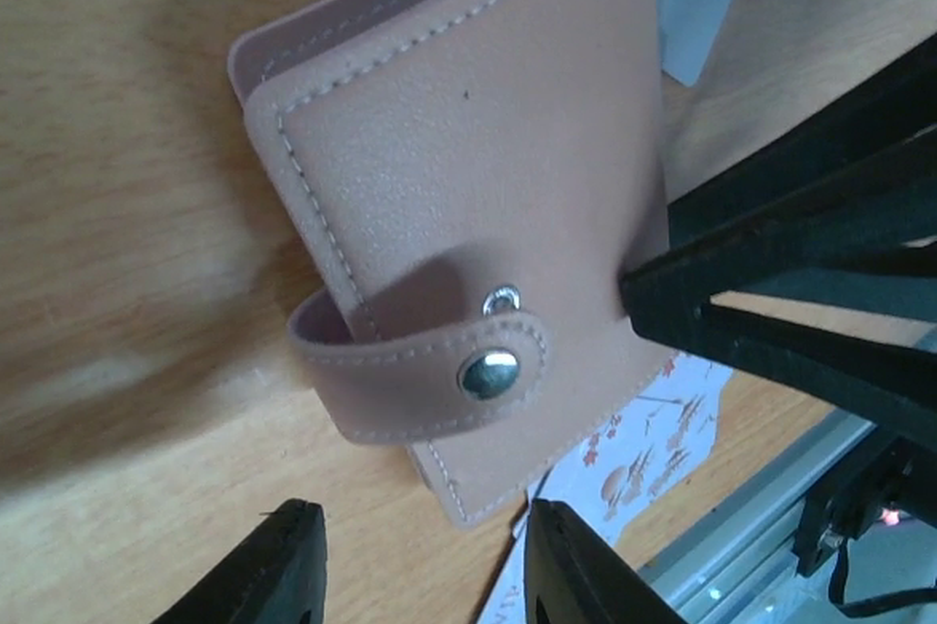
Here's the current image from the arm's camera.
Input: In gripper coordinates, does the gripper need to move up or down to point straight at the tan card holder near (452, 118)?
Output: up
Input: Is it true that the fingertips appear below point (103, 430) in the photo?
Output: yes
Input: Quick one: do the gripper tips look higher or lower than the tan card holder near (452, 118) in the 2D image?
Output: lower
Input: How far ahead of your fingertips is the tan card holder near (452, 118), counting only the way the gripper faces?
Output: 0.022 metres
